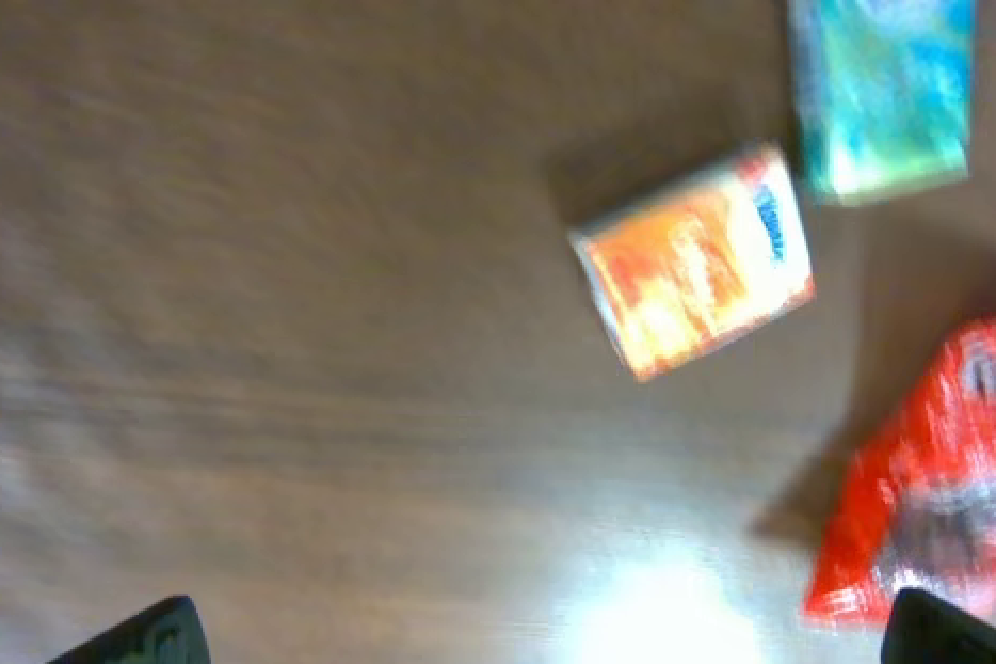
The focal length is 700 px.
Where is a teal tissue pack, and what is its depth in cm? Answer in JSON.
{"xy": [881, 50], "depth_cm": 22.6}
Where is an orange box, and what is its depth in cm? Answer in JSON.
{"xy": [698, 257], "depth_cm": 23.8}
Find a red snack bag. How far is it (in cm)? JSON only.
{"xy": [967, 472], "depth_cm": 28.9}
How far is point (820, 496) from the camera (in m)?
0.315
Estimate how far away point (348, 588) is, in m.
0.284
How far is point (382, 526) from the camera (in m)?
0.278
